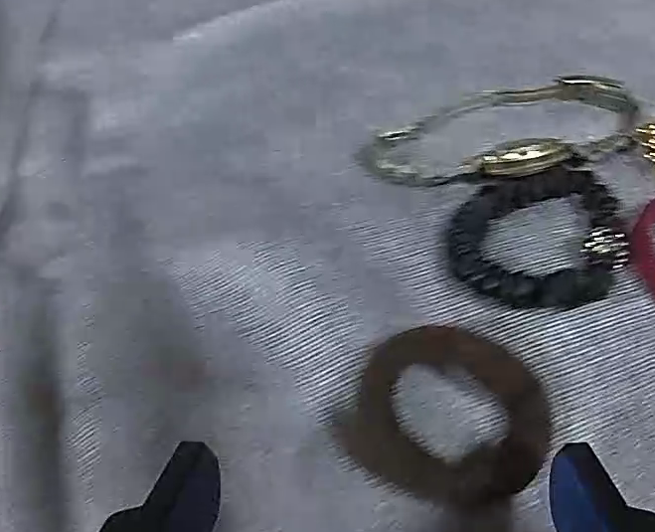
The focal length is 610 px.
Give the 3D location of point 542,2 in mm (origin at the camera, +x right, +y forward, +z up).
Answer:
(98, 255, 125)

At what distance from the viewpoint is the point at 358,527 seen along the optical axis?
0.440 ft

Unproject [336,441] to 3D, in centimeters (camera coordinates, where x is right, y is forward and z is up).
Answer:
(0.2, 14.6, -4.3)

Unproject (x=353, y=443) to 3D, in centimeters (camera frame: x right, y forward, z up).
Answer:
(0.6, 14.5, -4.3)

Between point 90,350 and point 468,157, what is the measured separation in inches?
5.28

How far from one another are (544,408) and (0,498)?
0.15 m

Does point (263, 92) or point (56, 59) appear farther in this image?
point (56, 59)

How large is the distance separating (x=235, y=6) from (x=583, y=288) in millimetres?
215

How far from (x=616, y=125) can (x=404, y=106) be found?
79 millimetres

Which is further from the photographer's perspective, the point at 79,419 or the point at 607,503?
the point at 79,419

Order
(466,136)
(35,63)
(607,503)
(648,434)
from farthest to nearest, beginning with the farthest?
1. (35,63)
2. (466,136)
3. (648,434)
4. (607,503)

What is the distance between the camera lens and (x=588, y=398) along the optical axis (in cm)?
14.5

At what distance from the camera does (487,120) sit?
0.21 metres

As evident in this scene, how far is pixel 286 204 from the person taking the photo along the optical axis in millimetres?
195

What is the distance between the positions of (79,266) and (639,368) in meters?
0.17

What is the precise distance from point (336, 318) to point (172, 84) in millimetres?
144

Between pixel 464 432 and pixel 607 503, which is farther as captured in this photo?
pixel 464 432

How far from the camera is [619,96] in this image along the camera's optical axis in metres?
0.21

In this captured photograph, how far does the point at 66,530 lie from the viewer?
5.36 inches

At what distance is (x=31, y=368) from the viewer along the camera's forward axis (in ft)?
0.54

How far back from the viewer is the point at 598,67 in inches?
8.81

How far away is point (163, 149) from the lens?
0.738 ft

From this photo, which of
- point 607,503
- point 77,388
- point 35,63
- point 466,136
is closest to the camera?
point 607,503
